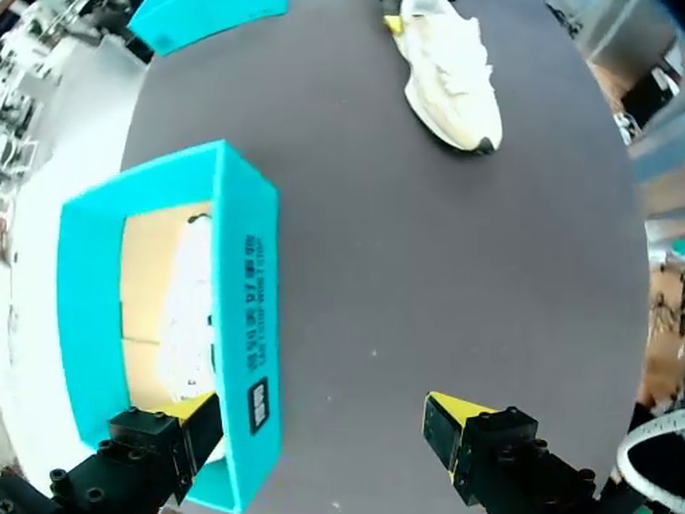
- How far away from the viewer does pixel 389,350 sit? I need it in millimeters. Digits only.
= 324
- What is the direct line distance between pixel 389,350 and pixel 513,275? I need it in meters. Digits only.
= 0.186
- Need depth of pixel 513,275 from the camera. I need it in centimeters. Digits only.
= 31.6
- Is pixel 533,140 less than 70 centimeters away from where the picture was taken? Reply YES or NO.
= YES
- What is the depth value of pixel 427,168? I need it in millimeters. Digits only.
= 342
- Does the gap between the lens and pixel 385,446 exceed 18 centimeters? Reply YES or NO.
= YES
